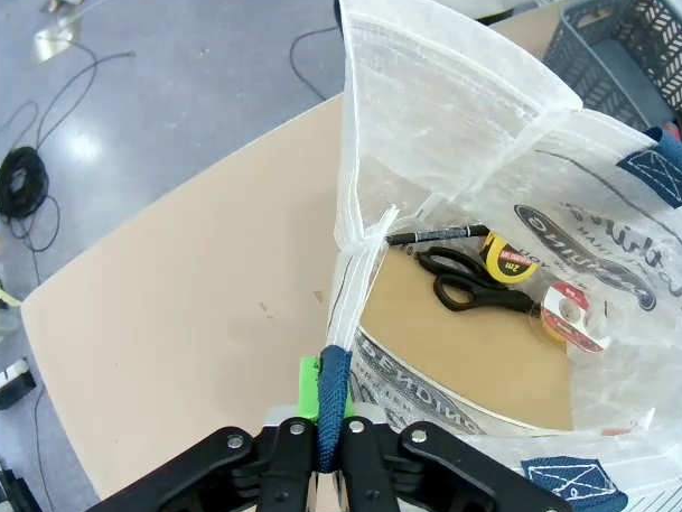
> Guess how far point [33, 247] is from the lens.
Roughly 1398 mm
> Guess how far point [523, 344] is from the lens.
Roughly 333 mm
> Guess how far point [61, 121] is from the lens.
Roughly 1493 mm
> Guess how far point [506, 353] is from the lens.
Roughly 331 mm
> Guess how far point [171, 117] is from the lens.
Roughly 1433 mm
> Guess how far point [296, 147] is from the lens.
Roughly 428 mm
